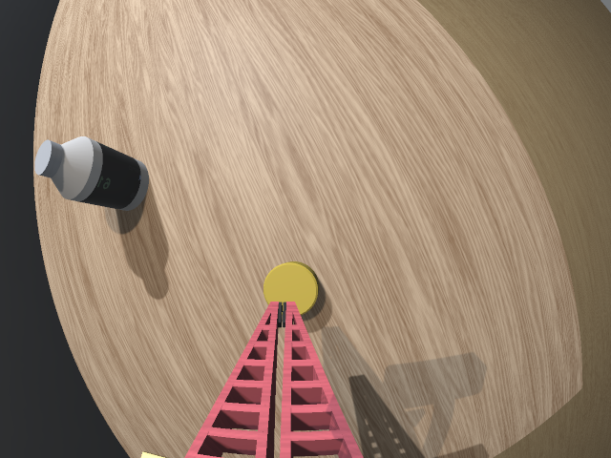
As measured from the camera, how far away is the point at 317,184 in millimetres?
247

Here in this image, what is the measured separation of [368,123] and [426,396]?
27.9 centimetres

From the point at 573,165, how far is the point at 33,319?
2271 mm

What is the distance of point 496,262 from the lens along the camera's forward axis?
0.734 feet

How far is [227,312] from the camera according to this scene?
247 millimetres

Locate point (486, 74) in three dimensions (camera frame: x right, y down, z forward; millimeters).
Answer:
(1003, -855, 1115)

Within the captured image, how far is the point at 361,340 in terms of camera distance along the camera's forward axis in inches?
9.18

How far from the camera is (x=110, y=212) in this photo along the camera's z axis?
0.270m

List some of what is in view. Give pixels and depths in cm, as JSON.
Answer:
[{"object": "bottle", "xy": [94, 173], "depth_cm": 18.4}, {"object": "cylinder", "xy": [292, 285], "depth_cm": 21.8}]

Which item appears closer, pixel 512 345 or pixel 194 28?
pixel 512 345

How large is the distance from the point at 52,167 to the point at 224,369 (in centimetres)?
24.6

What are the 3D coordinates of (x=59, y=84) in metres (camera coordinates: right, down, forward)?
(-0.456, -0.268, 0.309)

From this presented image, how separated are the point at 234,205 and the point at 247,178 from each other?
0.093 ft

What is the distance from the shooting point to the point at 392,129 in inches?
9.56

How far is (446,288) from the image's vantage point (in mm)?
228

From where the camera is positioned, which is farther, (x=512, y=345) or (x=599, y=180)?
(x=599, y=180)

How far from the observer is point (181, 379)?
0.814 ft
